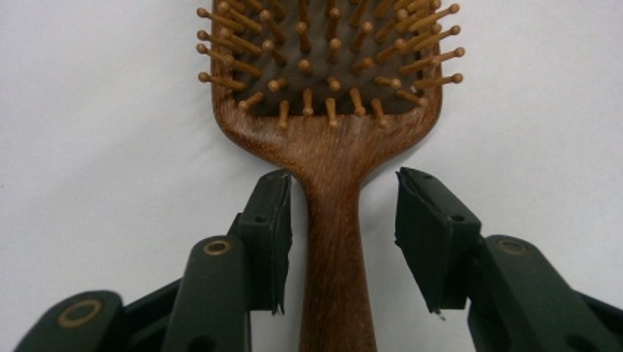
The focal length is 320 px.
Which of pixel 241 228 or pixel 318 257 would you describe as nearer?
pixel 241 228

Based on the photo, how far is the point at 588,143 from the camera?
0.423 feet

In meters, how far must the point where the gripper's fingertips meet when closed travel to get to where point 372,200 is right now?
0.02

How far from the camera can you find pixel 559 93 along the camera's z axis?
13.2 centimetres

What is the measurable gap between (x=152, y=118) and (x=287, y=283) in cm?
8.3

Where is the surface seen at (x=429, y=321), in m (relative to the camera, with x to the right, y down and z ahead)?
(0.043, 0.053, 0.115)

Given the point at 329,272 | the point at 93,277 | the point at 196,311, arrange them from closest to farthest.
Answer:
the point at 196,311, the point at 329,272, the point at 93,277

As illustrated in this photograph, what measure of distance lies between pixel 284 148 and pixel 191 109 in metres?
0.05

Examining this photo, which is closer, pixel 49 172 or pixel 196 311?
pixel 196 311

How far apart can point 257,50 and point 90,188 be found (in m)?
0.09

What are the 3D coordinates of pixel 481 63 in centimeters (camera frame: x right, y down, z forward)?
(7.1, -4.7, 13.3)

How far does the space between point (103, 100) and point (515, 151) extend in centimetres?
16.6

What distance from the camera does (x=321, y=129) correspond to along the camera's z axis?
0.09m

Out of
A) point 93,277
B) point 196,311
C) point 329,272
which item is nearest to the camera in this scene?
point 196,311

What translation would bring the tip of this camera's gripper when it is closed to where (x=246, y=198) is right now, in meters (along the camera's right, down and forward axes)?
(-0.035, 0.001, 0.008)

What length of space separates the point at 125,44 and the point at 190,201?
0.07 meters

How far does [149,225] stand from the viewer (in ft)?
0.39

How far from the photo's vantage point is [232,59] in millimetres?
88

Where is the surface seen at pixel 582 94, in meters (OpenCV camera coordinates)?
(0.113, -0.034, 0.132)

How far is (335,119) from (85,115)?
0.10 m

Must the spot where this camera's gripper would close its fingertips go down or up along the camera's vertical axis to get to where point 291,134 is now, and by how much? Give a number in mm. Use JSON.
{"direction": "up", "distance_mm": 20}

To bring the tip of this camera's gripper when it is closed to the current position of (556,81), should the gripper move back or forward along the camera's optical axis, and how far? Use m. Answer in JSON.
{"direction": "forward", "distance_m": 0.019}

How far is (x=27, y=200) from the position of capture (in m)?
0.12

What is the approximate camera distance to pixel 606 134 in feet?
0.42

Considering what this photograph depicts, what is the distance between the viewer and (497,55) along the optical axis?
13.4 centimetres

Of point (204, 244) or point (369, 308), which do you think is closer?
point (204, 244)

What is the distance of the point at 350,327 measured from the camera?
0.10 meters
